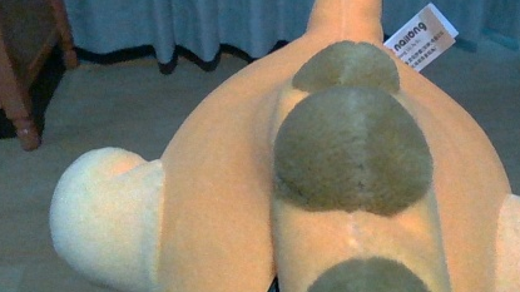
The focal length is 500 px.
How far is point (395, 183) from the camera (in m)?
0.07
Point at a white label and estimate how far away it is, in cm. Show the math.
Position in the image: (427, 35)
Endpoints: (408, 23), (437, 56)
Span in pixels = sqrt((437 - 408)^2 + (56 - 23)^2) = 44 px
Real span ≈ 1.9 cm
Distance = focal length * real span / span in pixels = 500 * 1.9 / 44 = 21.6 cm
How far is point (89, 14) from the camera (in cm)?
120.3
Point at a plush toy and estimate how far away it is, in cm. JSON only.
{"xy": [330, 173], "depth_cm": 7.3}
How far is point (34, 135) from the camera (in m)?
0.95
